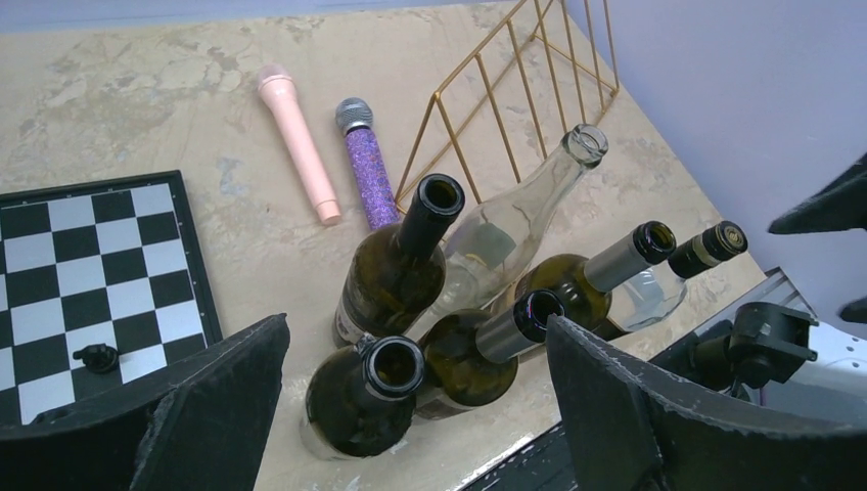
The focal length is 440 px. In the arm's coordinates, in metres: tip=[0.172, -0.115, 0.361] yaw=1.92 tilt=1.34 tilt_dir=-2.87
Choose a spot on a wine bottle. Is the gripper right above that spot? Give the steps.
Wine bottle: pixel (380, 372)
Going straight down, the gripper lands at: (380, 365)
Offset right in the picture: about 0.001 m
Offset up in the picture: about -0.003 m
Picture right, in the arm's axes = (cos(yaw), sin(yaw)) = (cos(1.92), sin(1.92)) = (-0.342, 0.940)
Picture up, in the arm's axes = (-sin(yaw), cos(yaw)) = (-0.940, -0.342)
Move = offset right * picture right + offset up * picture up = 0.001 * (-0.342, 0.940) + (-0.003) * (-0.940, -0.342) = (0.002, 0.002) m
New position = tip + move = (0.172, -0.115) + (0.002, 0.002) = (0.174, -0.113) m
Distance to move = sqrt(0.002^2 + 0.002^2) = 0.003 m
Lined up (within 0.02 m)? 0.003 < 0.02, so yes
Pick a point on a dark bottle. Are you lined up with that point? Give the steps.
Dark bottle: pixel (582, 278)
Going straight down, the gripper lands at: (380, 365)
Offset right in the picture: about 0.170 m
Offset up in the picture: about 0.096 m
Picture right, in the arm's axes = (cos(yaw), sin(yaw)) = (cos(1.92), sin(1.92)) = (-0.342, 0.940)
Picture up, in the arm's axes = (-sin(yaw), cos(yaw)) = (-0.940, -0.342)
Move = offset right * picture right + offset up * picture up = 0.170 * (-0.342, 0.940) + 0.096 * (-0.940, -0.342) = (-0.148, 0.127) m
New position = tip + move = (0.172, -0.115) + (-0.148, 0.127) = (0.024, 0.012) m
Distance to move = sqrt((-0.148)^2 + 0.127^2) = 0.195 m
Lined up (within 0.02 m)? 0.195 >= 0.02, so no
